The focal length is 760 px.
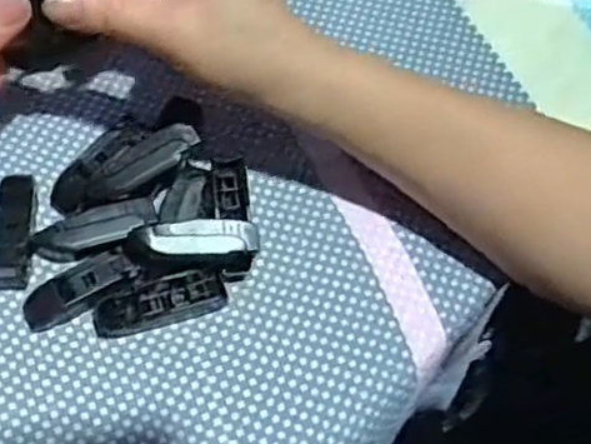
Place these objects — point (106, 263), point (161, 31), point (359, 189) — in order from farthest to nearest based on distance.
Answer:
1. point (359, 189)
2. point (106, 263)
3. point (161, 31)

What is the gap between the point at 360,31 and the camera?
41.8cm

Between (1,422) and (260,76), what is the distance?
17.7 centimetres

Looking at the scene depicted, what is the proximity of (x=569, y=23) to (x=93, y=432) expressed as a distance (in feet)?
1.084

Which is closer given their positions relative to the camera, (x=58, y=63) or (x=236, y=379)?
(x=236, y=379)

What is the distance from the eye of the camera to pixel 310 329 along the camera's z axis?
34.7cm

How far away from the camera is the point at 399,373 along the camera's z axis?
0.346 meters

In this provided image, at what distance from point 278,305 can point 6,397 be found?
0.403 feet

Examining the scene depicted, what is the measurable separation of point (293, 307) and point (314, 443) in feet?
0.188

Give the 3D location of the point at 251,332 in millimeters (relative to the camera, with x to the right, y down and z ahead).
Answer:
(-20, 48, 343)

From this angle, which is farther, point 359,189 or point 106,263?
point 359,189

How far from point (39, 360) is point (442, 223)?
19.0 centimetres

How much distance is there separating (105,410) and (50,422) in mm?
23

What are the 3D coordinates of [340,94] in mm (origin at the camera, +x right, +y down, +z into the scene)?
(18, -52, 312)

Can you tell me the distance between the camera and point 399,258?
0.365m

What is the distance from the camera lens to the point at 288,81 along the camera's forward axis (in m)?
0.308

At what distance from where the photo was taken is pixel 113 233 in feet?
1.095

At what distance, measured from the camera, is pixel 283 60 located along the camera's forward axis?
0.305m

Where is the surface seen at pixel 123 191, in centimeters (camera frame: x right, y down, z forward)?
(-7.8, -1.3, 33.9)

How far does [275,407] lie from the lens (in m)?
0.331

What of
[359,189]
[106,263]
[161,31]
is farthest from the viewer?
[359,189]

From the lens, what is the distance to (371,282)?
359 millimetres

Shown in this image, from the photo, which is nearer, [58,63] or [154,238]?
[154,238]
